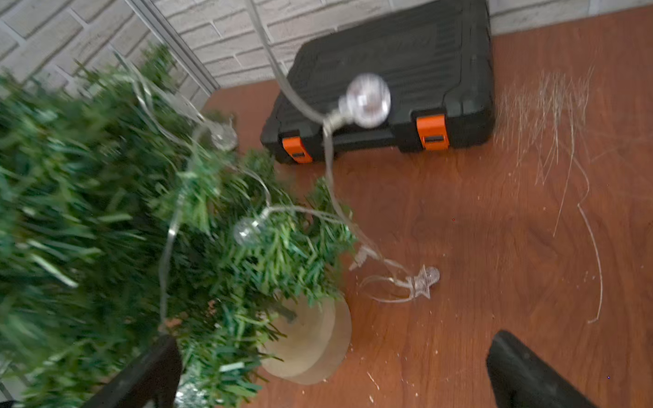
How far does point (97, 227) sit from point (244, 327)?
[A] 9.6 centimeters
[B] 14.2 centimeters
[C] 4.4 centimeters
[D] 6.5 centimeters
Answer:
[A] 9.6 centimeters
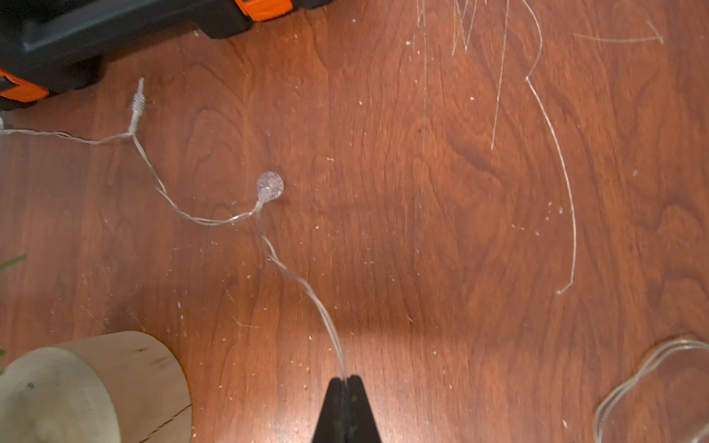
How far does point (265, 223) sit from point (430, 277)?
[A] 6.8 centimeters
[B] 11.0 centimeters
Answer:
[B] 11.0 centimeters
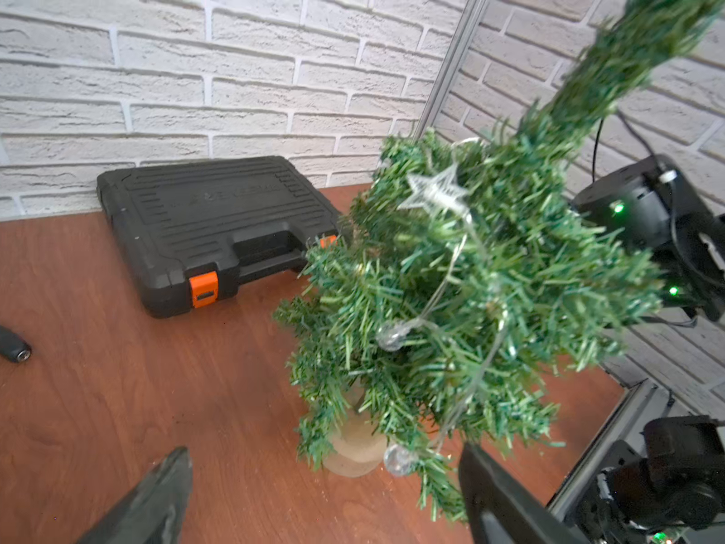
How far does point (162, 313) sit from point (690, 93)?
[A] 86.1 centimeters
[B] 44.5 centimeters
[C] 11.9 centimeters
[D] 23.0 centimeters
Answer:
[A] 86.1 centimeters
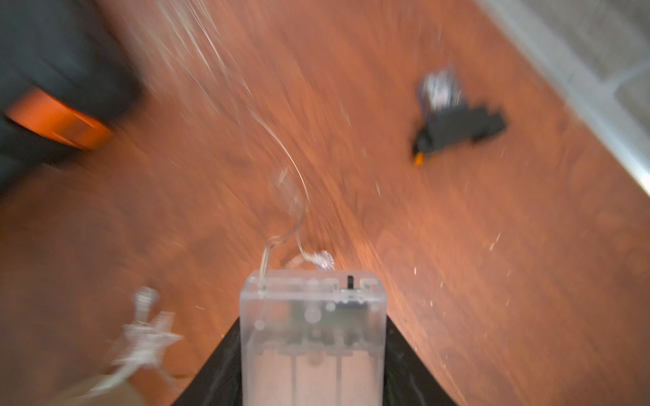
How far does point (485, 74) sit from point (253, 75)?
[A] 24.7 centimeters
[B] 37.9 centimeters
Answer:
[A] 24.7 centimeters
